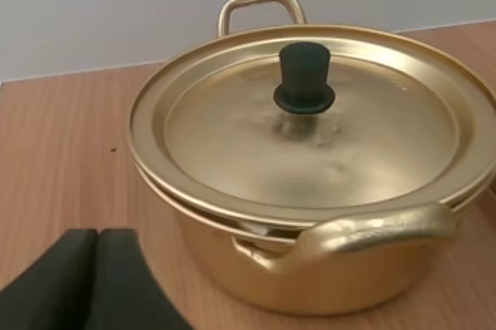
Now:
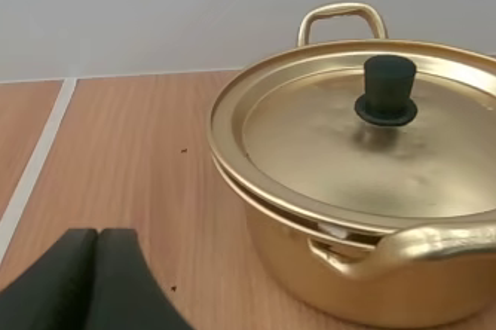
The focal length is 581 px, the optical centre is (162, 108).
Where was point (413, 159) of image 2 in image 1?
[332, 146]
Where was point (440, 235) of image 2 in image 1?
[355, 227]
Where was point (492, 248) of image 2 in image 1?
[405, 236]
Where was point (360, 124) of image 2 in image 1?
[279, 114]
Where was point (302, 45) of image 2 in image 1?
[221, 35]
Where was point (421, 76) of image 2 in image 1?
[338, 60]
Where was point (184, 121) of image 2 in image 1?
[112, 119]
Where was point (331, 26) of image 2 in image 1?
[250, 13]
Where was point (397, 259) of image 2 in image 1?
[317, 253]
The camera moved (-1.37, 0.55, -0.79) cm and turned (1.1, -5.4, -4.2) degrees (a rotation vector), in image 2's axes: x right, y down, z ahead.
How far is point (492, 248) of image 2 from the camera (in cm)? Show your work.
In image 1: (405, 236)
Lens distortion: small
Without the rotation = (405, 236) rotated by (-1.1, 5.4, 4.2) degrees = (462, 274)
Disparity in x = 462 - 492 = -30 px
Pixels from centre = 462 - 162 = 300 px
Depth = (focal length · move right - pixels from centre · move ahead) / disparity = (581 · (-1.37) - 300 · (-0.79)) / (-30) = (-795.97 - (-237)) / (-30) = -558.97 / (-30) = 18.6 cm
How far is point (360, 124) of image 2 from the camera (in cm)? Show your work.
In image 1: (279, 114)
Lens distortion: small
Without the rotation = (279, 114) rotated by (-1.1, 5.4, 4.2) degrees = (336, 136)
Disparity in x = 336 - 360 = -24 px
Pixels from centre = 336 - 162 = 174 px
Depth = (focal length · move right - pixels from centre · move ahead) / disparity = (581 · (-1.37) - 174 · (-0.79)) / (-24) = (-795.97 - (-137.46)) / (-24) = -658.51 / (-24) = 27.4 cm
